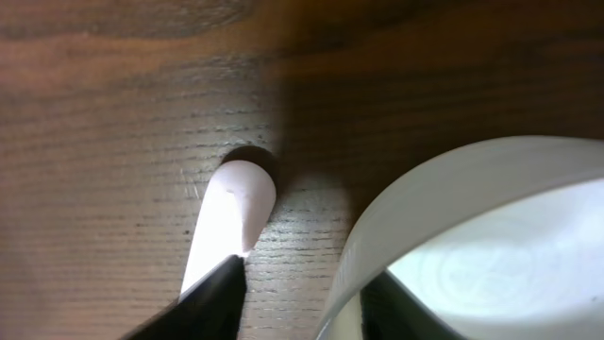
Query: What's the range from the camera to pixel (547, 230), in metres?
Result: 0.093 m.
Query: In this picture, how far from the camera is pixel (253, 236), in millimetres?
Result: 103 mm.
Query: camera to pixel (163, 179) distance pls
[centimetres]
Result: 10.6 cm.
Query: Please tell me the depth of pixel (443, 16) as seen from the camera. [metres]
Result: 0.078 m.
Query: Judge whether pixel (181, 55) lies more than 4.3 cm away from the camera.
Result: Yes.
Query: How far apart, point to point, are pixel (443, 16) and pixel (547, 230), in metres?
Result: 0.072 m.
